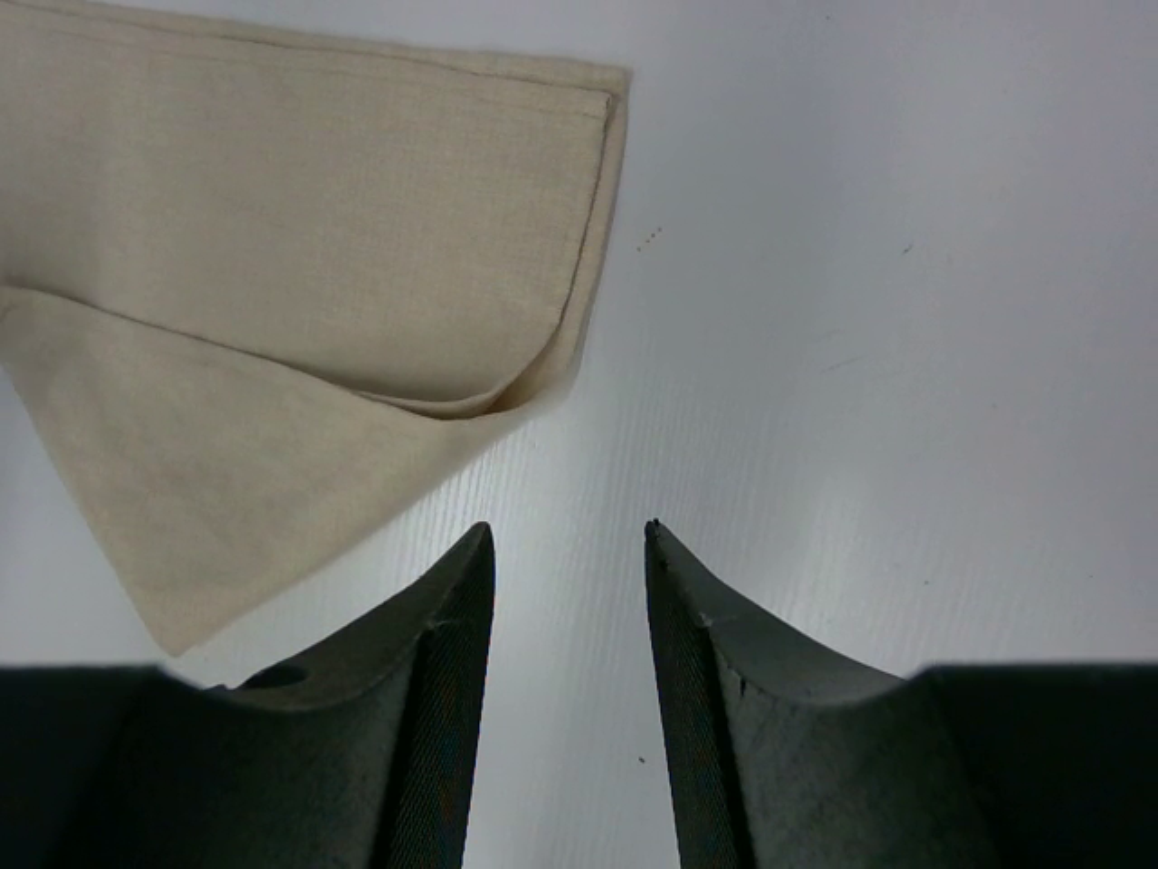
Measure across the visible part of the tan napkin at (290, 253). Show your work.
Physical span ≈ 29.0 cm
Edges: (248, 607), (316, 37)
Span in pixels = √((316 - 248)² + (607 - 37)²) = 574 px
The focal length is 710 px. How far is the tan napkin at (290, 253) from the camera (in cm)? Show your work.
Depth = focal length · physical span / span in pixels = 710 · 29.0 / 574 = 35.9 cm
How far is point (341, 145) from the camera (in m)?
0.339
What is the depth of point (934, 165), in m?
0.280
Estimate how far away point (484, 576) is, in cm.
13.0
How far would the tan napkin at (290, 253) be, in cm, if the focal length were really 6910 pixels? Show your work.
Depth = focal length · physical span / span in pixels = 6910 · 29.0 / 574 = 349.1 cm
